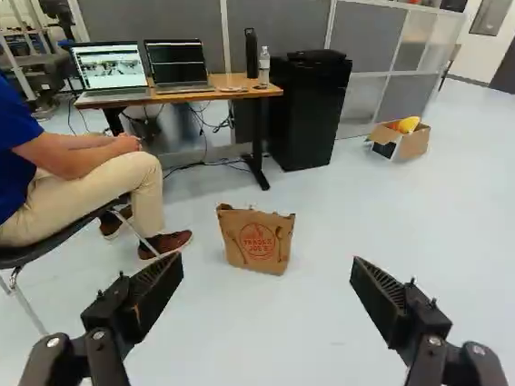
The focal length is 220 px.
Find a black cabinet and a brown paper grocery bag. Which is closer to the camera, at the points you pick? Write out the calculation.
Black cabinet: pixel (309, 111), depth ~ 161.6 cm
Brown paper grocery bag: pixel (256, 242), depth ~ 106.2 cm
Comparison: 106.2 < 161.6
Closer: brown paper grocery bag
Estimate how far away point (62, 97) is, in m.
3.50
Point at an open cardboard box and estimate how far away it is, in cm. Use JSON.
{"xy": [410, 146], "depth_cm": 201.4}
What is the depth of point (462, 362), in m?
0.10
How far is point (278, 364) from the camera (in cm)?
82.4
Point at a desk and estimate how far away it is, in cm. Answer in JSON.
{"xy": [185, 97], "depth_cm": 103.7}
